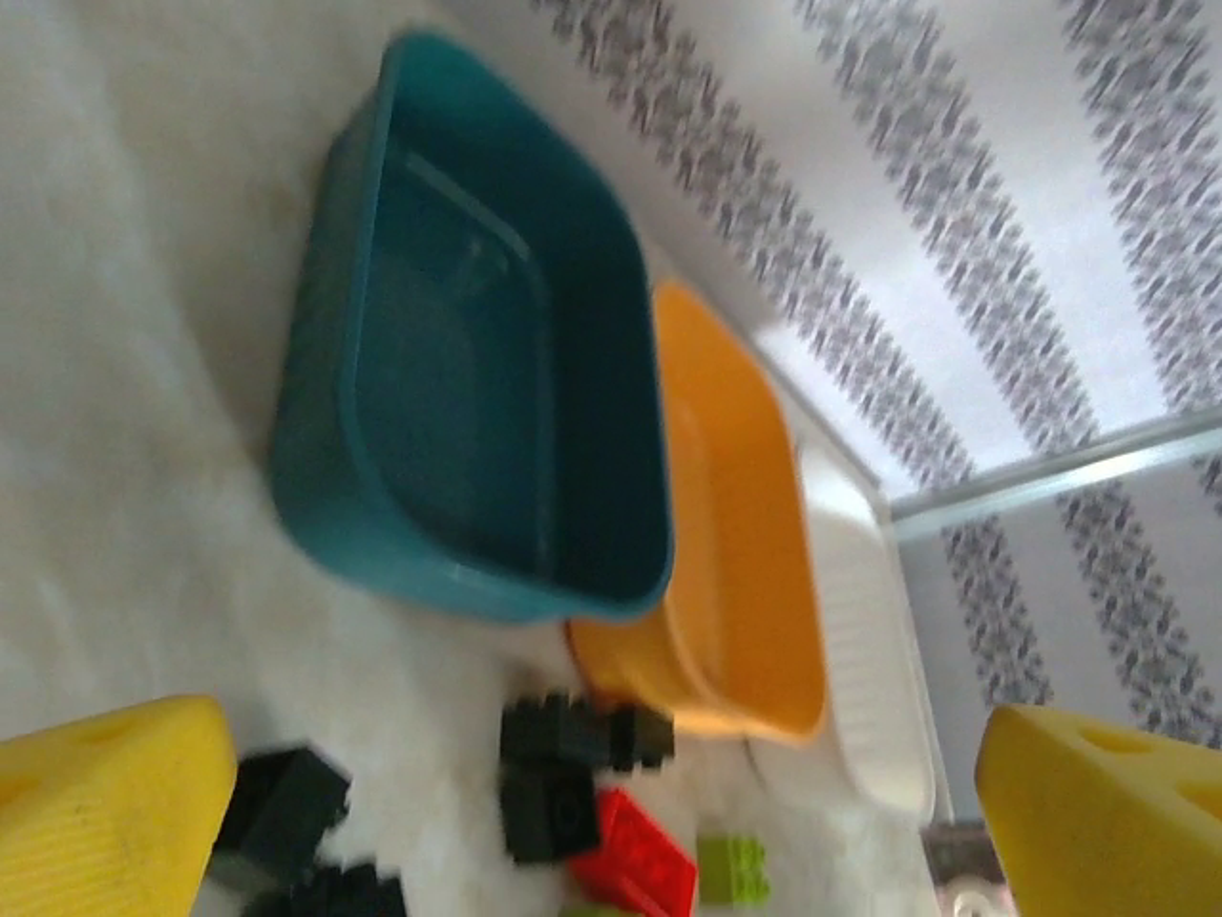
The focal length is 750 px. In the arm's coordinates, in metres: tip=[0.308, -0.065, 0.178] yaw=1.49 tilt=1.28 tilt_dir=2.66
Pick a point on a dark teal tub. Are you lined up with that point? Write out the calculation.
Dark teal tub: pixel (468, 453)
Where the gripper would land if it went straight down: (41, 854)
Error right in the picture ≈ 0.101 m
Error up in the picture ≈ 0.171 m
Picture right, in the arm's axes = (cos(yaw), sin(yaw)) = (cos(1.49), sin(1.49)) = (0.081, 0.997)
Picture up, in the arm's axes = (-sin(yaw), cos(yaw)) = (-0.997, 0.081)
Move = error right · picture right + error up · picture up = 0.101 · (0.081, 0.997) + 0.171 · (-0.997, 0.081) = (-0.162, 0.115) m
Target = tip + move = (0.308, -0.065) + (-0.162, 0.115) = (0.146, 0.050) m
Distance to move = √((-0.162)² + 0.115²) = 0.199 m
Lined up (within 0.02 m)? 0.199 ≥ 0.02, so no
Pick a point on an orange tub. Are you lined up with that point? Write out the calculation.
Orange tub: pixel (728, 658)
Where the gripper would land if it went straight down: (41, 854)
Error right in the picture ≈ 0.314 m
Error up in the picture ≈ 0.143 m
Picture right, in the arm's axes = (cos(yaw), sin(yaw)) = (cos(1.49), sin(1.49)) = (0.081, 0.997)
Picture up, in the arm's axes = (-sin(yaw), cos(yaw)) = (-0.997, 0.081)
Move = error right · picture right + error up · picture up = 0.314 · (0.081, 0.997) + 0.143 · (-0.997, 0.081) = (-0.117, 0.325) m
Target = tip + move = (0.308, -0.065) + (-0.117, 0.325) = (0.191, 0.260) m
Distance to move = √((-0.117)² + 0.325²) = 0.345 m
Lined up (within 0.02 m)? 0.345 ≥ 0.02, so no
